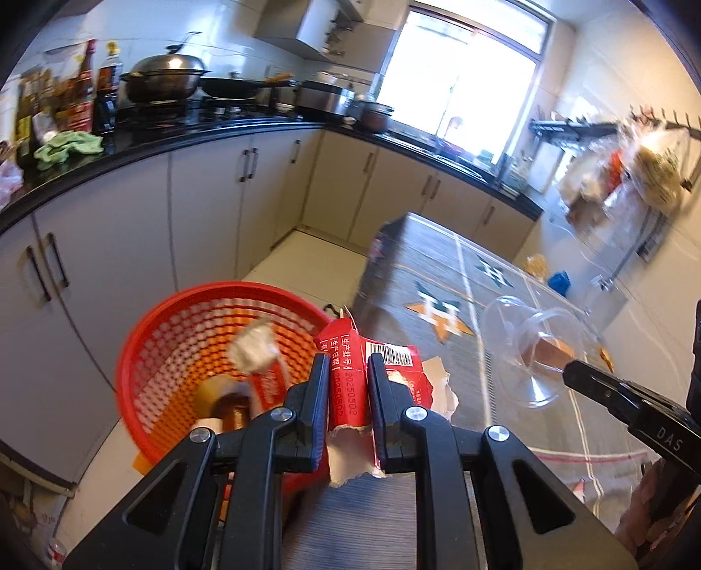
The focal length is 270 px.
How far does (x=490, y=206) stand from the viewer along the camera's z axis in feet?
4.621

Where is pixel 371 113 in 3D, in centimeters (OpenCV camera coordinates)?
(15.4, -122.8, 156.7)

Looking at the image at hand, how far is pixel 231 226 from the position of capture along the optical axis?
99.3 centimetres

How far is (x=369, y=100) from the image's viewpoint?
1.568 metres

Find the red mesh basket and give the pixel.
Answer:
(145, 350)

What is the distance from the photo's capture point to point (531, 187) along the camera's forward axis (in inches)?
59.00

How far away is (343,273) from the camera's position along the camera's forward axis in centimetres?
162.9

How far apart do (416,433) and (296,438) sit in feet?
0.120

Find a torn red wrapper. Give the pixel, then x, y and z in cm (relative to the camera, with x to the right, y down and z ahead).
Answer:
(346, 386), at (-0.1, 3.9, 10.7)

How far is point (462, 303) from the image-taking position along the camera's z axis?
14.91 inches

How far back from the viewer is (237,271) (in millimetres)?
1207

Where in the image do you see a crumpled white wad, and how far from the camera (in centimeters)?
(254, 350), 25.1 centimeters

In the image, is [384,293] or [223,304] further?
[384,293]

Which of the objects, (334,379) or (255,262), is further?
(255,262)

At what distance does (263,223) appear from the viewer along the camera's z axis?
1282 millimetres

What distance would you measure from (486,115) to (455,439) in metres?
2.296

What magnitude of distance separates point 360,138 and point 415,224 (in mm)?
1130

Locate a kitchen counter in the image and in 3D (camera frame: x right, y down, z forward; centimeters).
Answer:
[175,136], at (-43.1, -38.6, 48.3)

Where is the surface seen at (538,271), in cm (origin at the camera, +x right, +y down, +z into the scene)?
(80.3, -8.3, 93.5)

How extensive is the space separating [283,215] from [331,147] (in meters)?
0.515

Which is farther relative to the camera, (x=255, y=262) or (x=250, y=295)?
(x=255, y=262)
